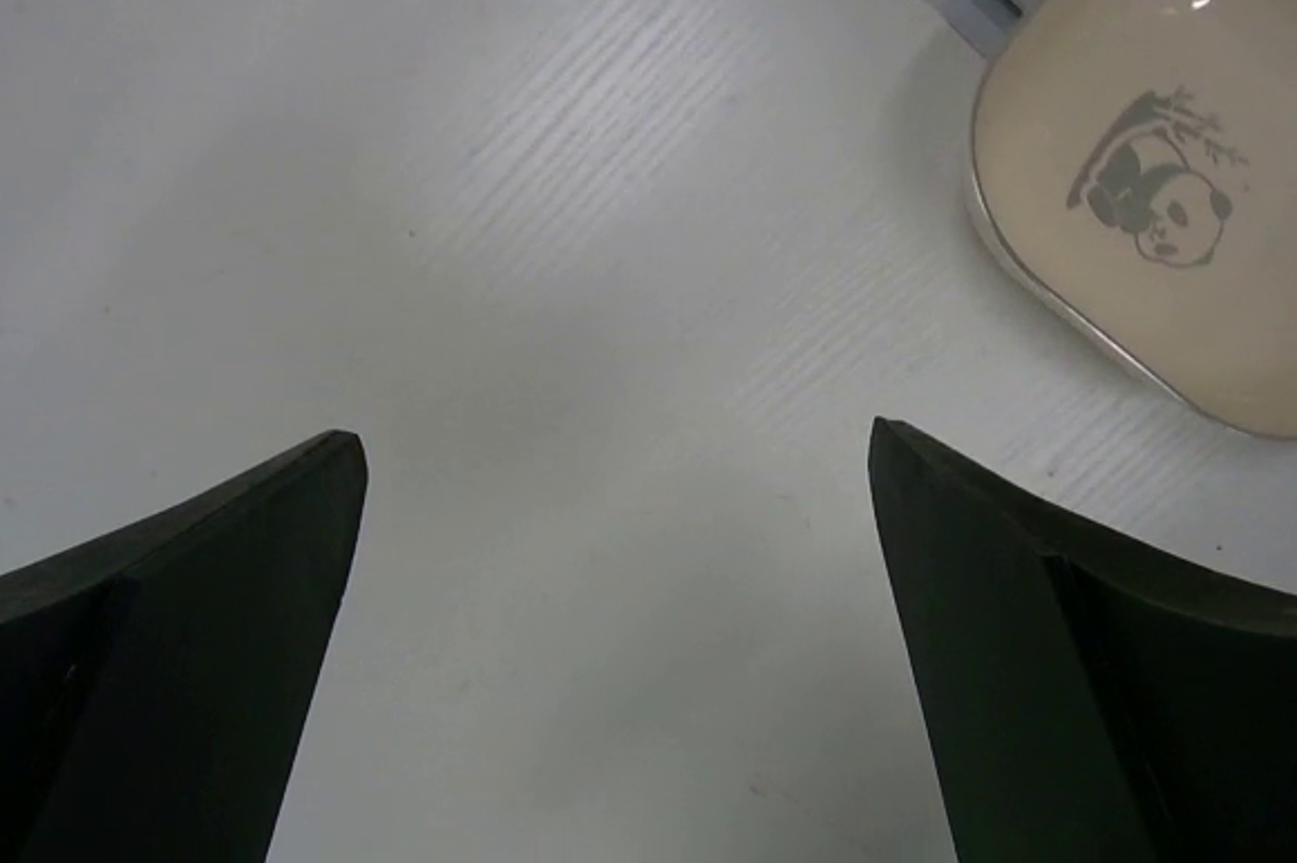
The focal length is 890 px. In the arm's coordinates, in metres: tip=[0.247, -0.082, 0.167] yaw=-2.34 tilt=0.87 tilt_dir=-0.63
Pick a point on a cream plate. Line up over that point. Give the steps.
Cream plate: at (1166, 153)
Going straight down, the gripper lands at: (707, 384)
Offset right in the image ≈ 0.144 m
Offset up in the image ≈ 0.071 m
Image right, in the arm's axes = (cos(yaw), sin(yaw)) = (cos(-2.34), sin(-2.34)) = (-0.696, -0.718)
Image up, in the arm's axes = (-sin(yaw), cos(yaw)) = (0.718, -0.696)
Move = offset right * image right + offset up * image up = 0.144 * (-0.696, -0.718) + 0.071 * (0.718, -0.696) = (-0.049, -0.153) m
Target = tip + move = (0.247, -0.082) + (-0.049, -0.153) = (0.198, -0.235) m
Length of the move = sqrt((-0.049)^2 + (-0.153)^2) = 0.161 m
Lined up before the move (within 0.02 m)? 0.161 >= 0.02, so no
